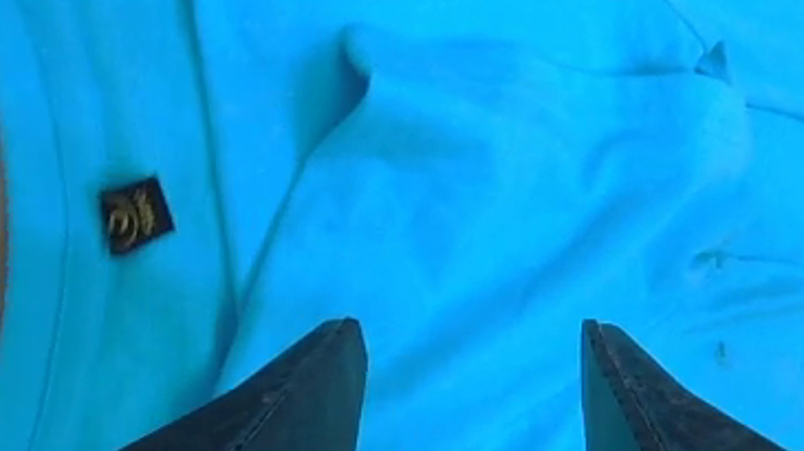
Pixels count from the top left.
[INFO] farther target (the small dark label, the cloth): The cloth.
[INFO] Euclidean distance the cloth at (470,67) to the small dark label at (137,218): 11 centimetres.
